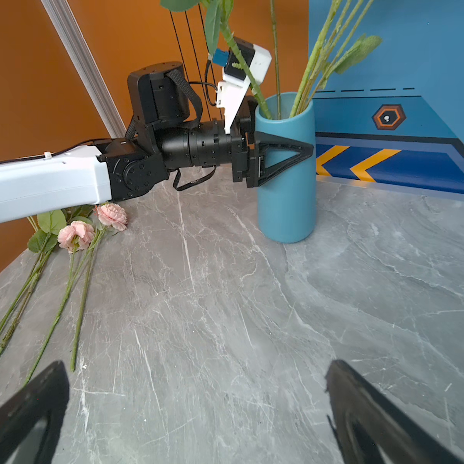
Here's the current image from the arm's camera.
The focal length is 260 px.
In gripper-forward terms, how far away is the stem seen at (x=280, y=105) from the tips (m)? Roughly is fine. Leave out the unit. 0.33
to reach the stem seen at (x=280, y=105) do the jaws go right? Yes
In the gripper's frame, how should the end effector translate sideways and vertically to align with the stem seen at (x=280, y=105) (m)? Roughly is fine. right by 0.12 and up by 0.06
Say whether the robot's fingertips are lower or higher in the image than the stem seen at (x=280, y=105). Lower
